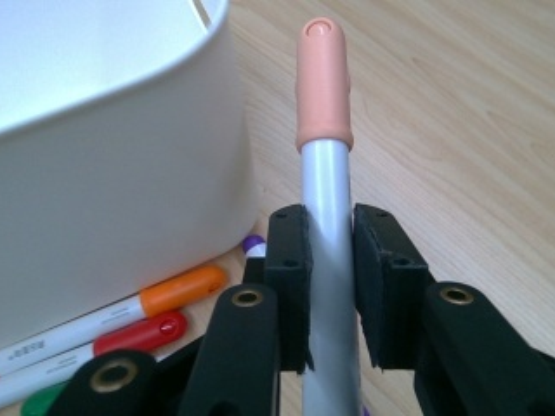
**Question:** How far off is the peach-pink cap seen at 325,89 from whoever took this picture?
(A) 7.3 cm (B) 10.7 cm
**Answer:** (B)

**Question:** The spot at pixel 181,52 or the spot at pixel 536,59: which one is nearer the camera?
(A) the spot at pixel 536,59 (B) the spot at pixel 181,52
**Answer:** (B)

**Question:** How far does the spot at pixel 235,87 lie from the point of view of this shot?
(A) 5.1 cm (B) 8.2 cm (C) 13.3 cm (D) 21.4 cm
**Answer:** (C)

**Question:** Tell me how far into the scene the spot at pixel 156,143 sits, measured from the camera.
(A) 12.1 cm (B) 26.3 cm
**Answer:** (A)

